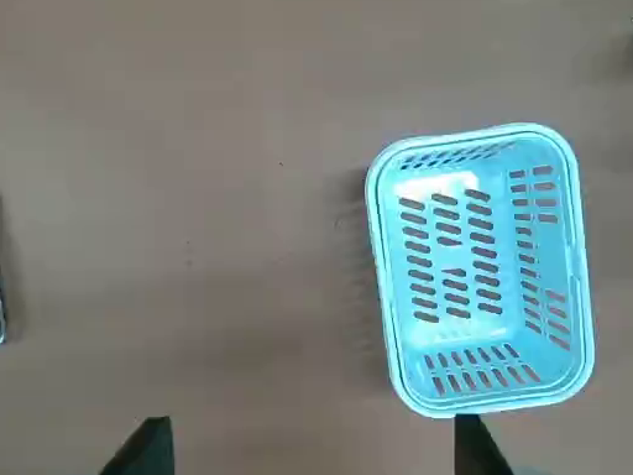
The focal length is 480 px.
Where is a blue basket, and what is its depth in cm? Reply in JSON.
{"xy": [475, 212], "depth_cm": 58.8}
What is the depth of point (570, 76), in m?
0.58
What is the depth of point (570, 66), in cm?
57.6
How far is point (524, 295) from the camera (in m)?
0.57
